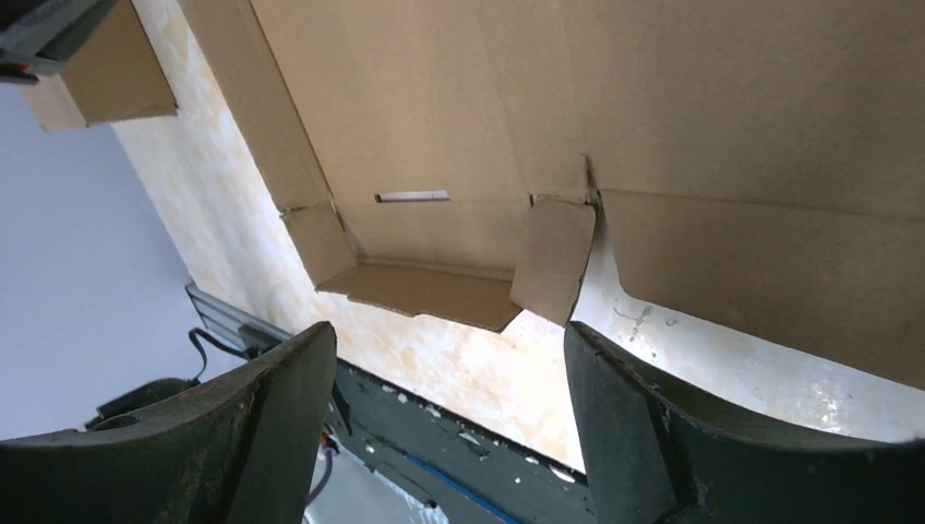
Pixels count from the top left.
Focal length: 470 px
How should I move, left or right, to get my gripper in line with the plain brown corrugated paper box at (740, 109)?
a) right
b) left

a

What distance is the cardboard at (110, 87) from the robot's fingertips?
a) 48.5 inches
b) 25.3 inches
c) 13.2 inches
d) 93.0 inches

c

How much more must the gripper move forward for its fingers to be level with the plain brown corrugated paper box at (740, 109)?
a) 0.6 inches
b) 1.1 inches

a

